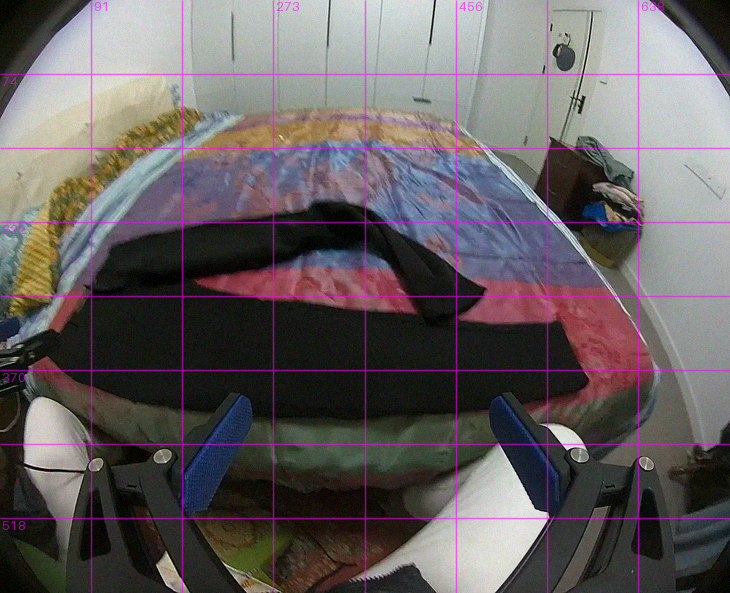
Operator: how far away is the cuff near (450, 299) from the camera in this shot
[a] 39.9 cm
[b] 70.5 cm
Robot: a
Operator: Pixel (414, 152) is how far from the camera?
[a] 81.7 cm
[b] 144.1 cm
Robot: a
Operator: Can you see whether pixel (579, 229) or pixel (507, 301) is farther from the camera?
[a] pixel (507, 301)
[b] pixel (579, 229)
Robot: b
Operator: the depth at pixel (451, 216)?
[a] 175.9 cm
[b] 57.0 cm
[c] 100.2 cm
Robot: b
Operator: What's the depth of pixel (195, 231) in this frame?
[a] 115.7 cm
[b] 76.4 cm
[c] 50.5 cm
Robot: c
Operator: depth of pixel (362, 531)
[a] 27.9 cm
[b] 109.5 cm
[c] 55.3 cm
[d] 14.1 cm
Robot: c
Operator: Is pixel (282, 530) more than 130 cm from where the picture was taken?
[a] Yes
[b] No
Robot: b
